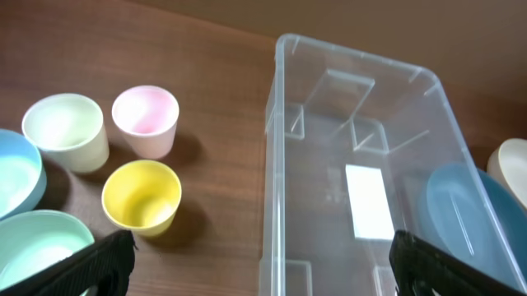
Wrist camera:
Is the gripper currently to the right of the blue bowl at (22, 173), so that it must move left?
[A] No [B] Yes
B
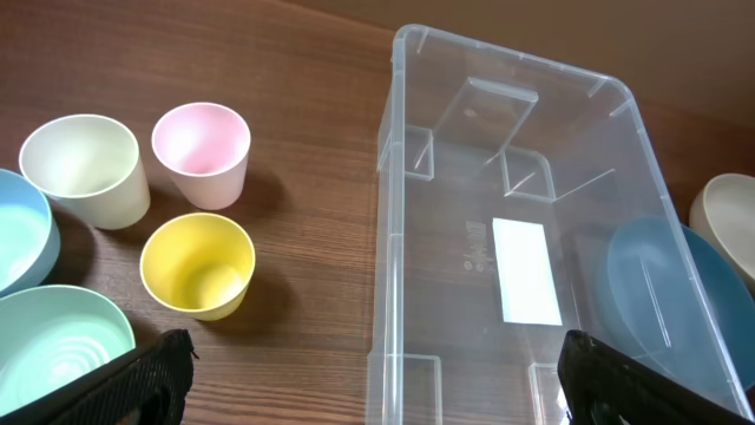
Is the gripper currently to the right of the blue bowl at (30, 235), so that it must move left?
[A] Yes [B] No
A
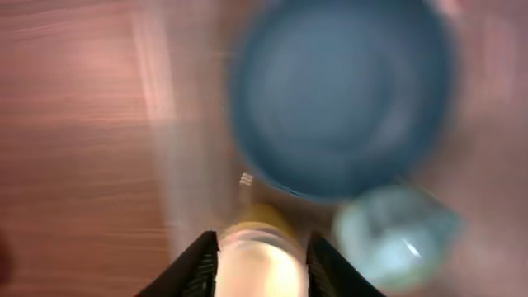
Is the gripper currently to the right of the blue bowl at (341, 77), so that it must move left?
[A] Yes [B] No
B
